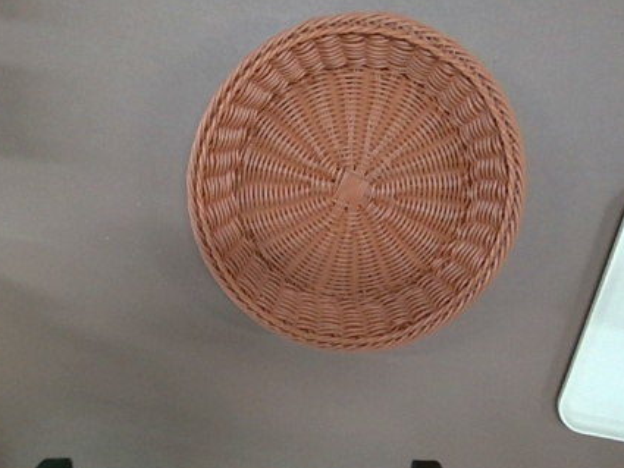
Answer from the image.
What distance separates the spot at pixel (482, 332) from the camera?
~58.6 cm
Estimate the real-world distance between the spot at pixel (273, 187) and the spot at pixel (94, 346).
~25.8 cm
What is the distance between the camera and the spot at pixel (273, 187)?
~54.6 cm
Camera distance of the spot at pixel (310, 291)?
~56.2 cm
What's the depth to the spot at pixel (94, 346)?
~58.8 cm
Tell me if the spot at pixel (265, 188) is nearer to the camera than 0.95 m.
yes
